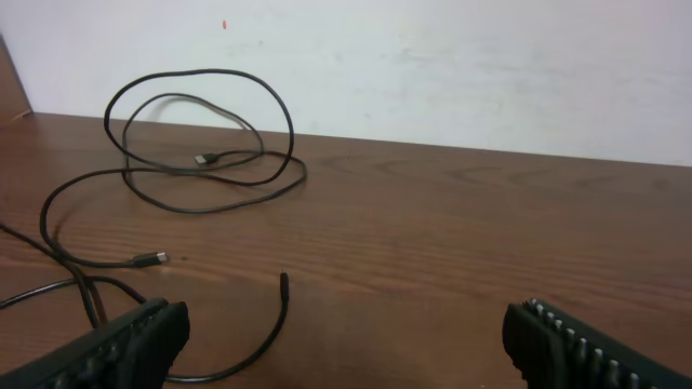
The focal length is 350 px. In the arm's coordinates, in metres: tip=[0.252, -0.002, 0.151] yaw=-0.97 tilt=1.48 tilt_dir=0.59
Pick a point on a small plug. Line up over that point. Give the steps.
Small plug: at (155, 258)
Going straight down, the gripper lands: below the image
Offset right in the image ~ -0.166 m
Offset up in the image ~ 0.182 m
Image right, in the arm's axes = (cos(yaw), sin(yaw)) = (cos(-0.97), sin(-0.97)) = (0.565, -0.825)
Image up, in the arm's axes = (-sin(yaw), cos(yaw)) = (0.825, 0.565)
Move = offset right * image right + offset up * image up = -0.166 * (0.565, -0.825) + 0.182 * (0.825, 0.565) = (0.056, 0.240) m
New position = tip + move = (0.252, -0.002) + (0.056, 0.240) = (0.308, 0.238) m
Distance to move = sqrt(0.056**2 + 0.240**2) = 0.246 m
Already lined up (within 0.02 m)? 0.246 >= 0.02, so no
